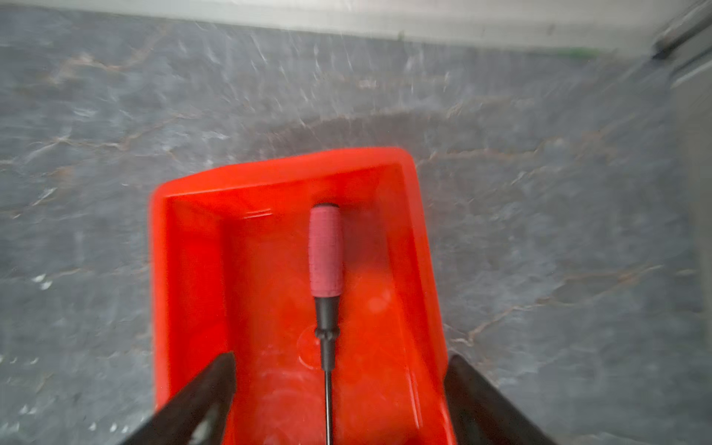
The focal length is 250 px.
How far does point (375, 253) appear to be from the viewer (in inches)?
7.01

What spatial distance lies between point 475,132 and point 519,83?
0.189 ft

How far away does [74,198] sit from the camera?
0.189 metres

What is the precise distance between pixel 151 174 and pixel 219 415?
0.585 ft

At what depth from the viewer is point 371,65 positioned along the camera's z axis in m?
0.209

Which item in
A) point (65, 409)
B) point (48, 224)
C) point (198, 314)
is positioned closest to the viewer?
point (198, 314)

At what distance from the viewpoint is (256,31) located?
0.214 meters

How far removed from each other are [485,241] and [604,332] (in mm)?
97

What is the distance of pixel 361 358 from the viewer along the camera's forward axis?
167 millimetres

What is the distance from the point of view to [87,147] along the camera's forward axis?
7.72 inches

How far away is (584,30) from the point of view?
0.221 m

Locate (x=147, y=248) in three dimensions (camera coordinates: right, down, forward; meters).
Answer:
(-0.142, 0.018, 0.183)

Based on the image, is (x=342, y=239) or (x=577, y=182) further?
(x=577, y=182)

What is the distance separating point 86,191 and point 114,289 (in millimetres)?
75

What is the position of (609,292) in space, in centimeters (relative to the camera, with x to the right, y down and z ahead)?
(19.2, 4.7, 17.9)

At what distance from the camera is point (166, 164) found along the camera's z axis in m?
0.194

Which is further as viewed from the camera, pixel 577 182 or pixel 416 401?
pixel 577 182

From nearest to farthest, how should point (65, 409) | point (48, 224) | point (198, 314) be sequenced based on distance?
point (198, 314) < point (65, 409) < point (48, 224)

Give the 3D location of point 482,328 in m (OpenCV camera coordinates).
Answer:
(0.098, 0.070, 0.174)

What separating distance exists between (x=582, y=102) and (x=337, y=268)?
0.237m

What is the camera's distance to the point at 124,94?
20.4 cm

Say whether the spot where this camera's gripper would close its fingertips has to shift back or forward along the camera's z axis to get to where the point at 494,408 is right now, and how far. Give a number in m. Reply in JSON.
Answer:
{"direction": "back", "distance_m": 0.024}

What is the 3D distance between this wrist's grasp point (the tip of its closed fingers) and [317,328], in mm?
70

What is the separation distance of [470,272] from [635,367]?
0.404 ft

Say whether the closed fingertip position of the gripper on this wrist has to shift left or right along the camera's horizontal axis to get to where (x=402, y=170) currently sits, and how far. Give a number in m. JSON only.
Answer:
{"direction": "right", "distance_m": 0.033}

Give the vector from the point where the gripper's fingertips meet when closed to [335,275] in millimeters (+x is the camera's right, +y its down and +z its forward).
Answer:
(-3, -18, 64)

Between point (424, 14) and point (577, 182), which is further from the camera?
point (424, 14)
